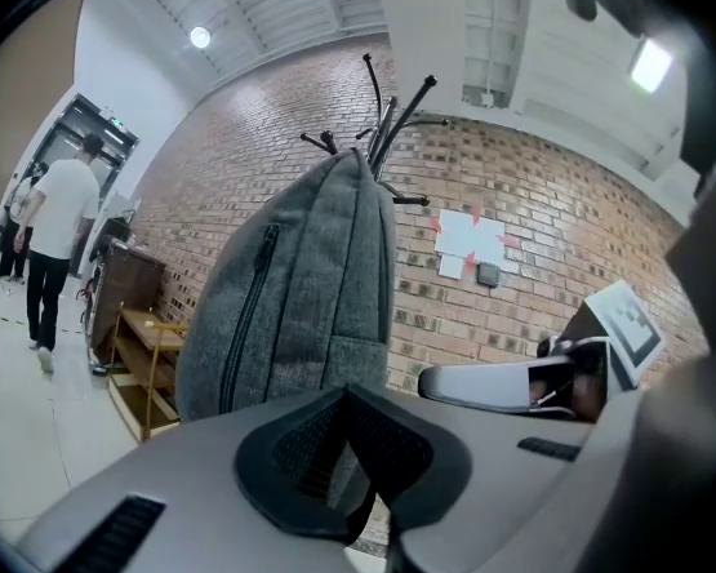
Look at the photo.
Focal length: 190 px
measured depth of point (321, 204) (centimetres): 16.1
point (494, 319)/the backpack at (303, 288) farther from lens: point (494, 319)
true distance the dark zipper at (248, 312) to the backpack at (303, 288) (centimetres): 5.0
